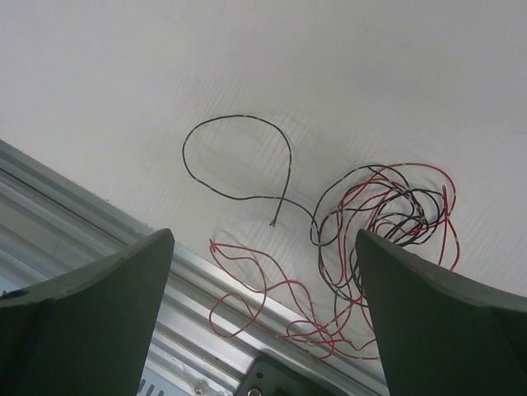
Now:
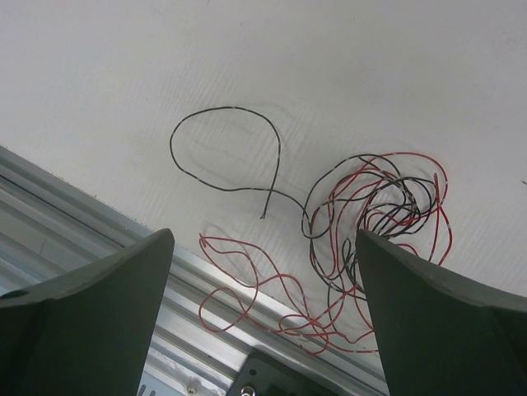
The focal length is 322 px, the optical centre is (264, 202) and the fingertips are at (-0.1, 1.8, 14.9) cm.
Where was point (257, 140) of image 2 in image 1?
[268, 149]
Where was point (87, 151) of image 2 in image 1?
[100, 156]
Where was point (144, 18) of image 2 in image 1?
[157, 25]
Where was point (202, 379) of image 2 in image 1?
[210, 380]
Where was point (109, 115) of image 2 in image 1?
[122, 121]
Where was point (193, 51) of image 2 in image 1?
[205, 59]
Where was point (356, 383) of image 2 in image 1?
[360, 387]
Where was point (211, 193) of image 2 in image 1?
[222, 200]
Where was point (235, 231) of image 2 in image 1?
[244, 237]
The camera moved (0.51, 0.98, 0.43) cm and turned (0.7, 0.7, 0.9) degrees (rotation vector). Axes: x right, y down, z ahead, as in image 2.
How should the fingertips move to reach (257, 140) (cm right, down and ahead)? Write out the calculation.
Same point in image 1: (268, 149)
Lens distortion: small
Corrected for the turn = (268, 149) rotated by (-0.7, -0.7, -0.9) degrees = (263, 153)
Parallax in y = 153 - 140 = 13 px
Pixels from centre = 153 - 202 = -49 px
Depth = (focal length · move down - pixels from centre · move ahead) / parallax = (322 · 0.98 - (-49) · 0.43) / 13 = (315.56 - (-21.07)) / 13 = 336.63 / 13 = 25.9 cm
Right of the camera = (x - centre x) · depth / focal length = (257 - 264) · 25.9 / 322 = -0.6 cm
Down from the camera = (y - centre y) · depth / focal length = (140 - 202) · 25.9 / 322 = -5.0 cm
Offset = (right, down, depth) - fingertips = (-0.6, -5.0, 25.9) - (-0.1, 1.8, 14.9) = (-0.5, -6.8, 11.0) cm
Is that point where the fingertips would close? no
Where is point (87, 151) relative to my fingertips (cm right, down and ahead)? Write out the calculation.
Same point in image 1: (100, 156)
Lens distortion: small
Corrected for the turn = (100, 156) rotated by (-0.7, -0.7, -0.9) degrees = (95, 162)
Parallax in y = 162 - 151 = 11 px
Pixels from centre = 162 - 202 = -40 px
Depth = (focal length · move down - pixels from centre · move ahead) / parallax = (322 · 0.98 - (-40) · 0.43) / 11 = (315.56 - (-17.2)) / 11 = 332.76 / 11 = 30.3 cm
Right of the camera = (x - centre x) · depth / focal length = (87 - 264) · 30.3 / 322 = -16.7 cm
Down from the camera = (y - centre y) · depth / focal length = (151 - 202) · 30.3 / 322 = -4.8 cm
Offset = (right, down, depth) - fingertips = (-16.7, -4.8, 30.3) - (-0.1, 1.8, 14.9) = (-16.6, -6.6, 15.4) cm
Is that point where the fingertips would close? no
